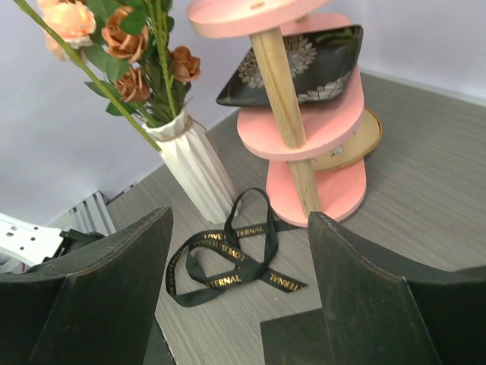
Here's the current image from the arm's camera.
Measure the width of the vase located at (187, 152) from the image. (Unit: cm) Answer: Around 7.7 centimetres across.
Depth check: which is nearer the camera, the dark patterned plate located at (323, 57) or the black ribbon located at (223, 241)? Answer: The dark patterned plate.
I want to know how far the vase located at (187, 152) is from the camera. (Unit: cm) Answer: Roughly 44.9 centimetres.
Can you measure the black ribbon located at (223, 241) to the dark patterned plate located at (323, 57) (cm)? Answer: Looks like 34.9 centimetres.
